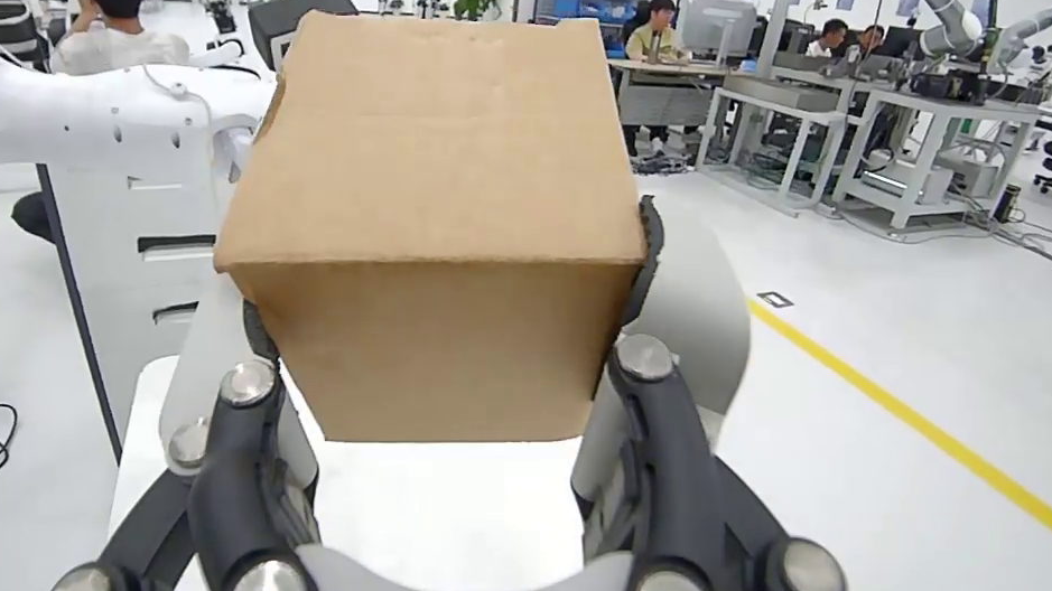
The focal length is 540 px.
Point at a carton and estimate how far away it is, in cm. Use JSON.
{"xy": [431, 230], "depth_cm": 9.9}
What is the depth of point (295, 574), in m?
0.063
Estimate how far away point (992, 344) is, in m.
2.138
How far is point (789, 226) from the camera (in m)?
3.092
